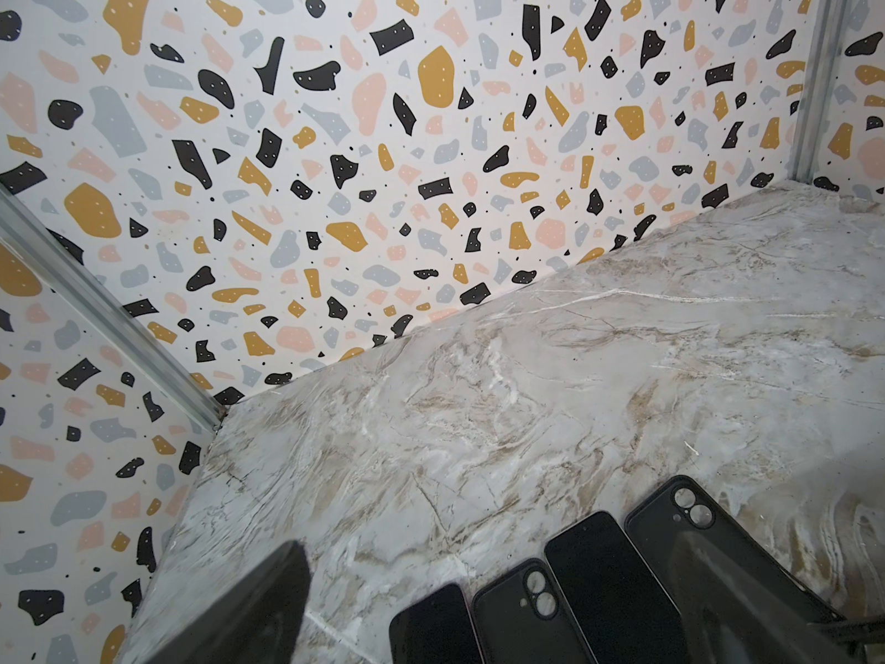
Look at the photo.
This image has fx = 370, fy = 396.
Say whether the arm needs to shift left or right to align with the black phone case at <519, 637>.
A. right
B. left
A

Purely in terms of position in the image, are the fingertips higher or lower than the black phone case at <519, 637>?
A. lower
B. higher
B

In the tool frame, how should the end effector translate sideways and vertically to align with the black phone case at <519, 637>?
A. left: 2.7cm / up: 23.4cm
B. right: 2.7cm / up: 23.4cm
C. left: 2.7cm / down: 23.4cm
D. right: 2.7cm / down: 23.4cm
D

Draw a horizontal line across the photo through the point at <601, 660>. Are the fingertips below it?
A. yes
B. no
B

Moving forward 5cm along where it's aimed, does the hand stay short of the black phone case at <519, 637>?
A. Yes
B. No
A

